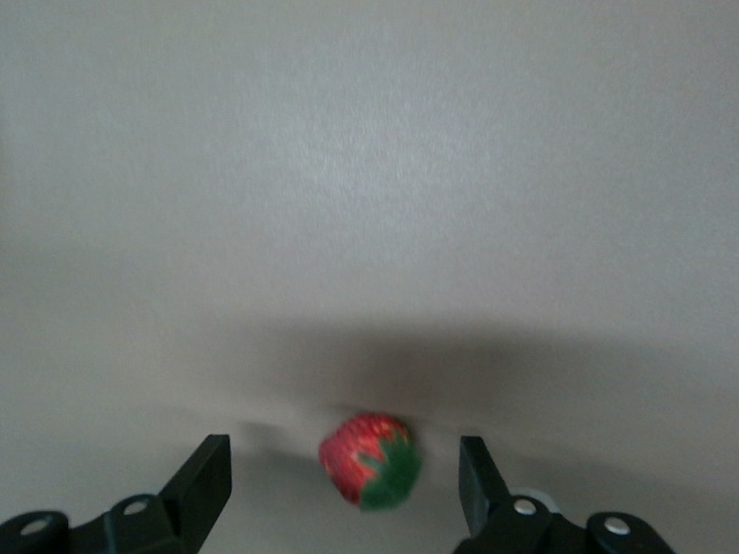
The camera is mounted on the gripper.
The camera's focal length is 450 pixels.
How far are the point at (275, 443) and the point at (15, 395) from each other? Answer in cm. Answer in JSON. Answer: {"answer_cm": 11.2}
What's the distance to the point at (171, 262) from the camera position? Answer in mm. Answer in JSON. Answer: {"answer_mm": 174}
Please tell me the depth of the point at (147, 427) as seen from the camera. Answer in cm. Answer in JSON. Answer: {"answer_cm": 17.8}
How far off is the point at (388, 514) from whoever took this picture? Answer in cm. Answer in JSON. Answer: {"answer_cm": 16.9}
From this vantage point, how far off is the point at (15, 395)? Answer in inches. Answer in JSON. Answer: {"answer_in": 7.2}
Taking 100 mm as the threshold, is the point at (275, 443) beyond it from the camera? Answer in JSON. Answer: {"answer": true}
